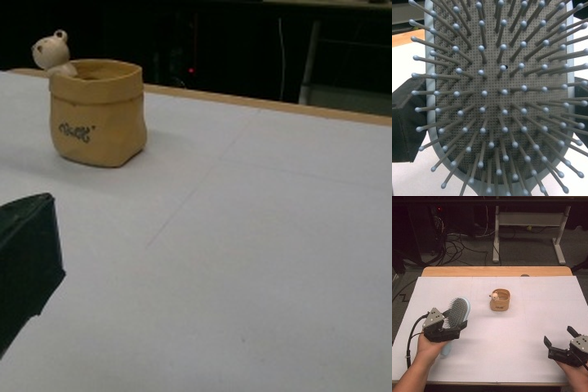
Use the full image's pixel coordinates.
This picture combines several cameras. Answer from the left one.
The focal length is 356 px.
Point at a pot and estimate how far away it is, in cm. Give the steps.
Position in the image: (97, 112)
Endpoints: (51, 113), (142, 113)
Size in pixels = 142 - 51 = 91 px
Real size ≈ 7.7 cm
Depth = focal length × real size / size in pixels = 356 × 7.7 / 91 = 30.1 cm
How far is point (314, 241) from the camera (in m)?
0.232
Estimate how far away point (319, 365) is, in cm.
15.9
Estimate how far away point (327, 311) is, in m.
0.184
